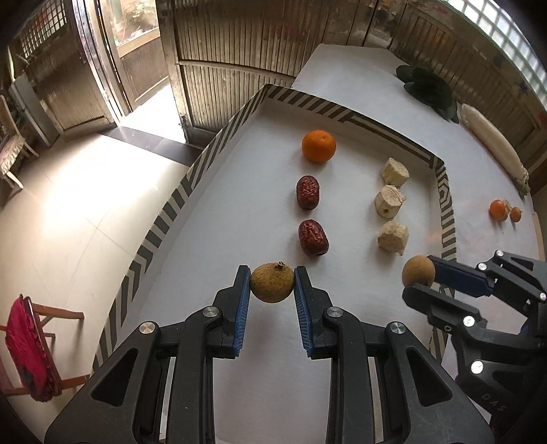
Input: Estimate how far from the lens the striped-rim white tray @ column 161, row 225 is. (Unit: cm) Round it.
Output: 13 cm
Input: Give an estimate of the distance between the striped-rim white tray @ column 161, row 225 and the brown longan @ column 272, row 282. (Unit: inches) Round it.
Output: 3 in
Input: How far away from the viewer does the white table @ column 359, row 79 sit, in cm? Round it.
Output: 30 cm
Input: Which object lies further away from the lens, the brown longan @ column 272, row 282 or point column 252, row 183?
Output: Point column 252, row 183
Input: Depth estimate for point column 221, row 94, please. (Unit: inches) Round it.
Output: 32 in
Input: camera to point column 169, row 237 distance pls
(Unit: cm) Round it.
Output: 14 cm
